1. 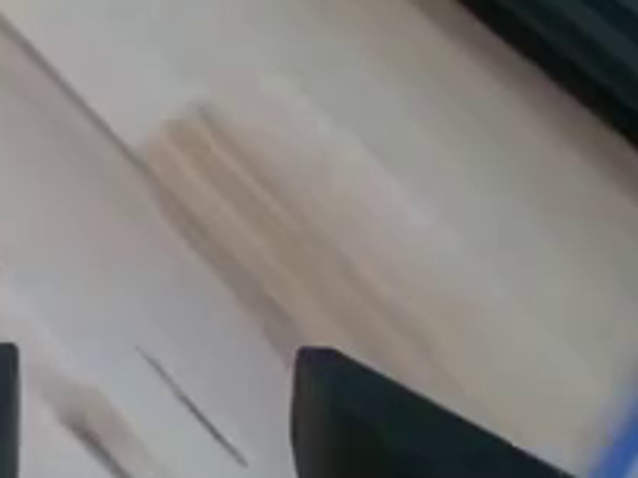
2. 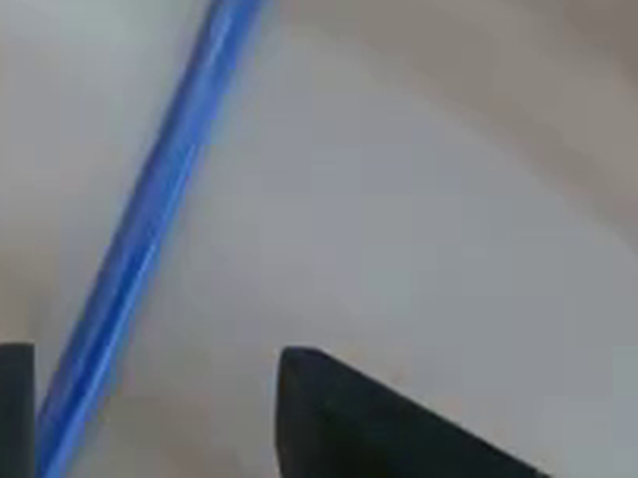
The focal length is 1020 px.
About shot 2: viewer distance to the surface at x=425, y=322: 146 mm
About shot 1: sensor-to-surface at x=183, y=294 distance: 222 mm
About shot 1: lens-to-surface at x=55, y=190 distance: 227 mm
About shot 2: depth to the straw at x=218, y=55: 142 mm
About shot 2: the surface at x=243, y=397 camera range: 140 mm
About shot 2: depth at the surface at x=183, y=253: 139 mm
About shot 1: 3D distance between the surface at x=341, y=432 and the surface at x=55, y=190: 150 mm
